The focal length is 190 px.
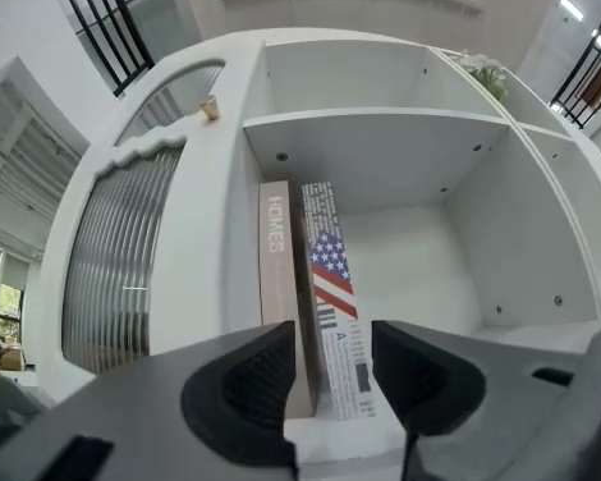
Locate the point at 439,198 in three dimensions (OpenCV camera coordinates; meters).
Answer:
(0.313, -0.094, 0.364)

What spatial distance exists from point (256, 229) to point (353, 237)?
22.6 cm

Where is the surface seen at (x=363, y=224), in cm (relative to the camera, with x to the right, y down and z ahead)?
(13.2, -3.3, 38.6)

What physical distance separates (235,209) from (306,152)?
0.129 metres

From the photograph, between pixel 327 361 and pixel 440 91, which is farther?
pixel 440 91

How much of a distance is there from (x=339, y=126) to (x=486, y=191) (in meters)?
0.293

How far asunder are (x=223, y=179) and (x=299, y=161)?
0.432ft

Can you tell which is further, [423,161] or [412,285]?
[412,285]

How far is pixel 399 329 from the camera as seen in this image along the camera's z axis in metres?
0.069

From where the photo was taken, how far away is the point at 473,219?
0.948 feet

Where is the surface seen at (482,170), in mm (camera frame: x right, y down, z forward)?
(322, -124, 241)

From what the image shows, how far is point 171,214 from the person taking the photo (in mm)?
147

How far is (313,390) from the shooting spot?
17.1 cm

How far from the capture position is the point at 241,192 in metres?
0.182

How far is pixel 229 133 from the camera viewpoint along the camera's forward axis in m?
0.175

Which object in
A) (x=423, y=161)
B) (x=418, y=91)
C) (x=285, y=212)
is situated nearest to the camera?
(x=285, y=212)

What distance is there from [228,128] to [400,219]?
0.362 meters

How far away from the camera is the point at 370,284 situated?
34.3cm

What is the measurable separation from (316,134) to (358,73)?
340 mm

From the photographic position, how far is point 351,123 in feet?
0.639

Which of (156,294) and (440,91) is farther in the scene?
(440,91)

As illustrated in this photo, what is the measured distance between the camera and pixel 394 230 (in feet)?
1.224

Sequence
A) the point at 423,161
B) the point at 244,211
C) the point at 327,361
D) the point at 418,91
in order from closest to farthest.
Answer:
the point at 327,361 < the point at 244,211 < the point at 423,161 < the point at 418,91
